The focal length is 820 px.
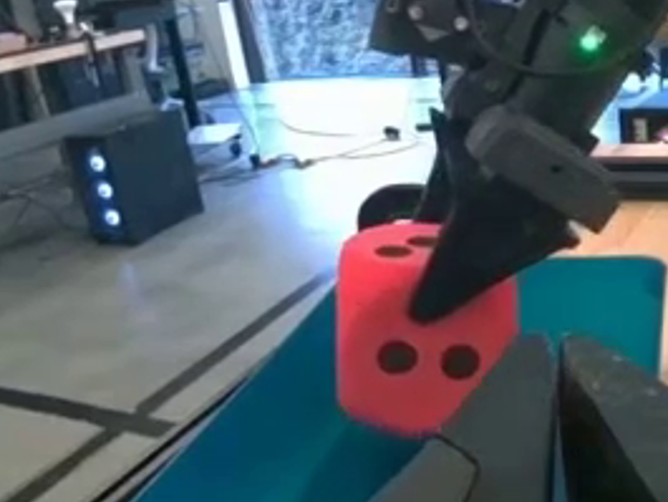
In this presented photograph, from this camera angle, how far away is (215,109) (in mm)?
5591

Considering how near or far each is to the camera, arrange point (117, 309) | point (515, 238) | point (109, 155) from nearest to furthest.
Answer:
point (515, 238) → point (117, 309) → point (109, 155)

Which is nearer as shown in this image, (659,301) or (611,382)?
(611,382)

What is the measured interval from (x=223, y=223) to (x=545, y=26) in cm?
350.6

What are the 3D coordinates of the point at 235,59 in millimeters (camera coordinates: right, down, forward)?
(-623, -1267, 5552)

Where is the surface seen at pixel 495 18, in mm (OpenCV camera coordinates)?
(66, -95, 324)

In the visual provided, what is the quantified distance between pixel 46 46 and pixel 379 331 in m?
3.524

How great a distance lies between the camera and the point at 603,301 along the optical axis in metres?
0.441

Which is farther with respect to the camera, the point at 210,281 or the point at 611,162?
the point at 210,281

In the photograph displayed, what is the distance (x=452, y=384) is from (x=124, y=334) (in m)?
2.596

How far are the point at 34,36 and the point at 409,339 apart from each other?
12.191 feet

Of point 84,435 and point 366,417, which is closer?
point 366,417

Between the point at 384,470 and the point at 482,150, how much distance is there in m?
0.201

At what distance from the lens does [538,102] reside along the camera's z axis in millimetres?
328

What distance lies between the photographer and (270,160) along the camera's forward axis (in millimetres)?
4603

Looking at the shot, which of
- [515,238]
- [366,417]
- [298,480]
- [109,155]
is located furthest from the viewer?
[109,155]

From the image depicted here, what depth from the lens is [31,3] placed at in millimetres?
3770

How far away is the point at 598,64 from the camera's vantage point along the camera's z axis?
320mm

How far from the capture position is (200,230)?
148.02 inches

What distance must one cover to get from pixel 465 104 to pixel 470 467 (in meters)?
0.289

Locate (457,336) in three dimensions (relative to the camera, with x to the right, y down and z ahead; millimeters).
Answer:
(53, 37, 347)

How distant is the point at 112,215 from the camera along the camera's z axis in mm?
3707

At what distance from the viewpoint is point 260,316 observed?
2764mm
